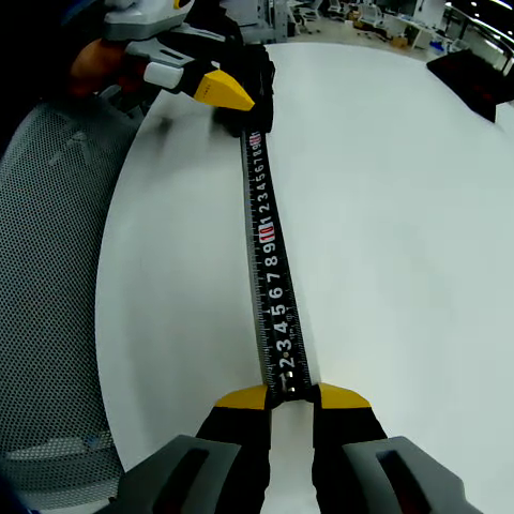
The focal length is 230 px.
Before I pick it up, is the tape measure at x=280, y=331 wider than 2 inches?
a. Yes
b. No
b. No
What distance separates the tape measure at x=280, y=331 from the camera?
a. 11.0 inches
b. 7.1 inches
c. 4.5 inches
c. 4.5 inches
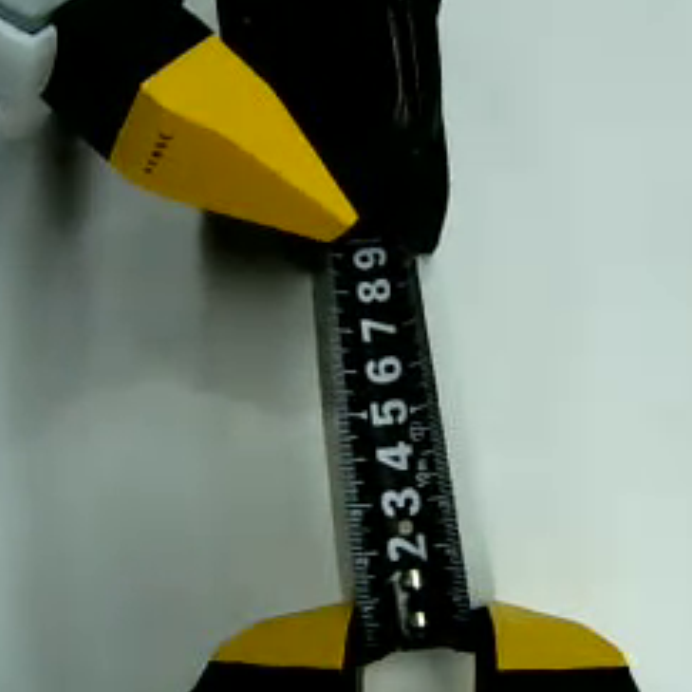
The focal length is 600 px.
What distance separates the tape measure at x=391, y=471 from the camera?
a. 8.9 inches
b. 4.6 inches
c. 2.3 inches
b. 4.6 inches
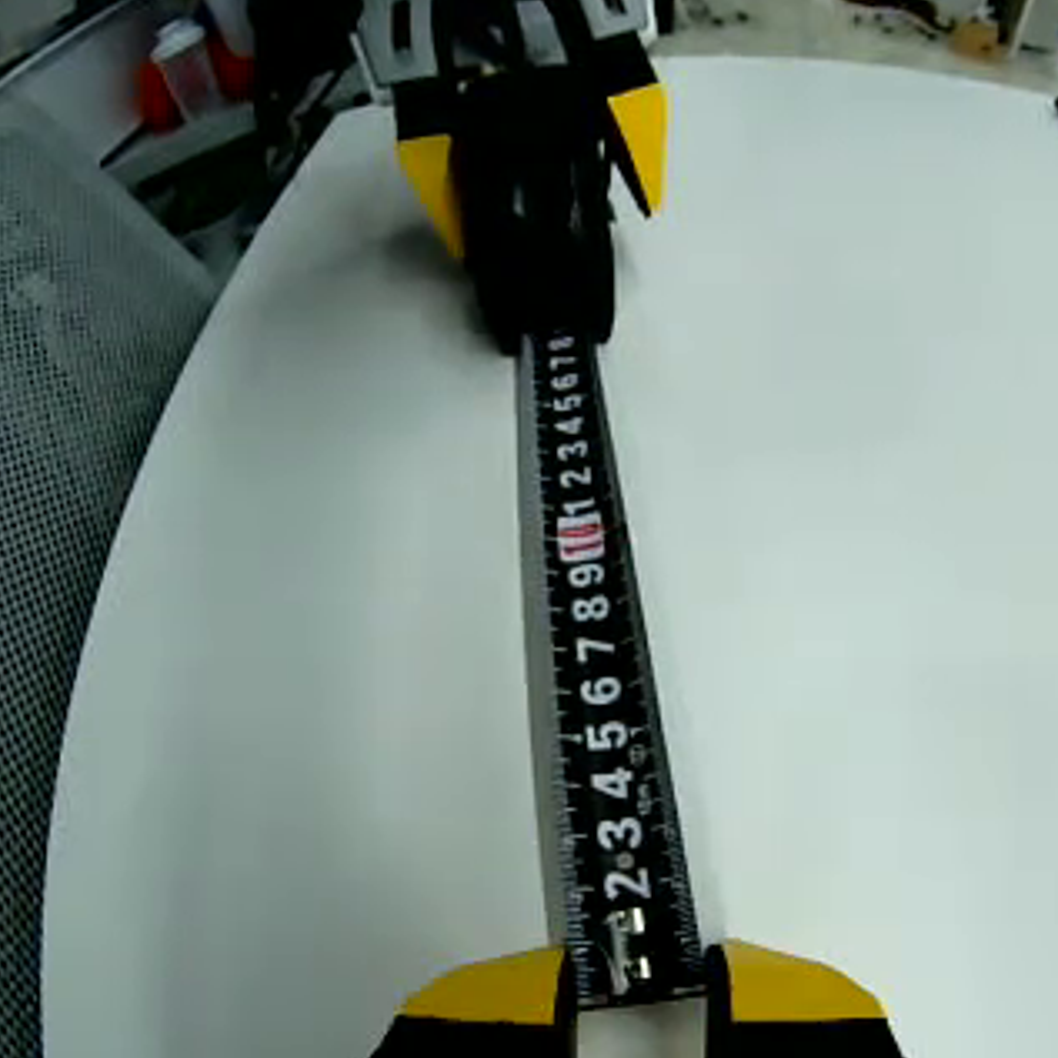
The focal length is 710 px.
What distance separates the tape measure at x=629, y=932 from the camera?
a. 2.3 inches
b. 4.6 inches
c. 18.9 inches
d. 9.3 inches
b. 4.6 inches
